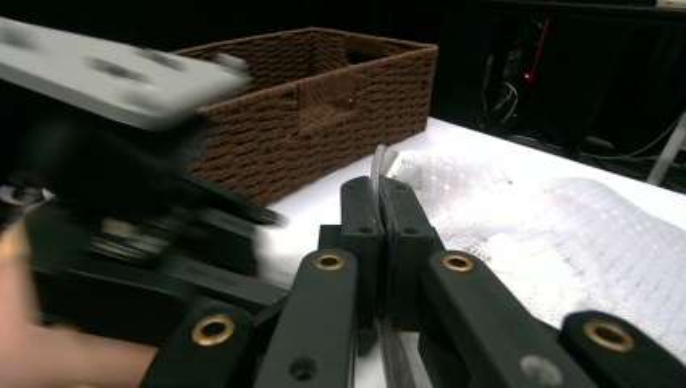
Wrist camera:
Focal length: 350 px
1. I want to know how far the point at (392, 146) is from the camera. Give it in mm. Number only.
472
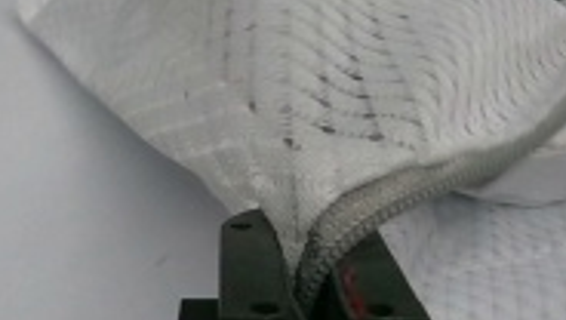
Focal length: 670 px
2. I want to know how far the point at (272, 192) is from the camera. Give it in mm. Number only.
117
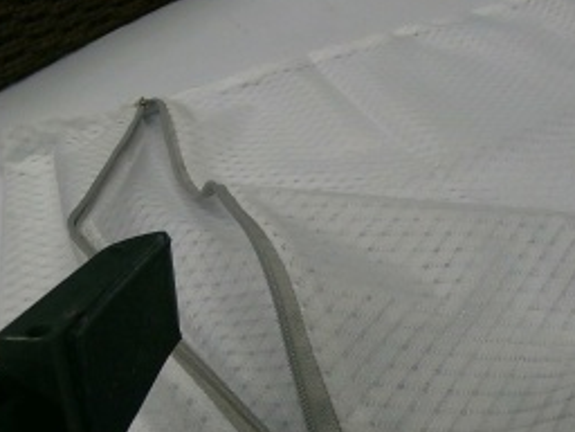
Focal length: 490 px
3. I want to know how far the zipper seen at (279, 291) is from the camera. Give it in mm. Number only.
148
